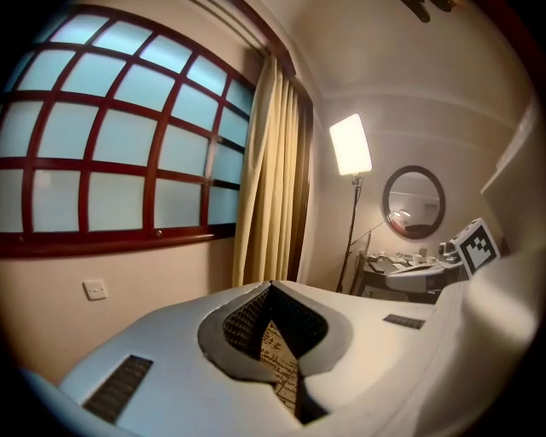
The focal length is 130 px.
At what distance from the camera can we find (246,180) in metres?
0.675

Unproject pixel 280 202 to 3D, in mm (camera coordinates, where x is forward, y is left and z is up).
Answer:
(887, -58, 104)

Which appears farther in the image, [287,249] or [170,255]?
[287,249]

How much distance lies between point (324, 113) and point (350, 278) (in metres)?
2.138

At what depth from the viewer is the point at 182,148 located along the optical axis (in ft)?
1.625

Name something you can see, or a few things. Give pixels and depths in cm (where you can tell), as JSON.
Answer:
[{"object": "wide grid window", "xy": [119, 144]}, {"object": "yellow curtain", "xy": [268, 179], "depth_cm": 75.0}]

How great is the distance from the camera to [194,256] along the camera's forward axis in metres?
0.604

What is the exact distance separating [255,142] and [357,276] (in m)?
1.657

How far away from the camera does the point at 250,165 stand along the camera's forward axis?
2.200 feet

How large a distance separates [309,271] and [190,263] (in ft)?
4.791

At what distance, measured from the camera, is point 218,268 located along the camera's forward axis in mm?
744

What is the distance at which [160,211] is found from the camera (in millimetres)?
457

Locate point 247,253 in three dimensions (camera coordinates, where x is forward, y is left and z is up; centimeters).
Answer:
(78.8, 15.2, -22.4)

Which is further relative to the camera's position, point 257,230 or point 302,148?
point 302,148

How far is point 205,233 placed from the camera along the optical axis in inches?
25.39

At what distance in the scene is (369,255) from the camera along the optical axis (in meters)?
1.114

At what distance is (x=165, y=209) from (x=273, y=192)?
0.622 meters

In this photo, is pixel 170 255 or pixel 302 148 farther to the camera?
pixel 302 148
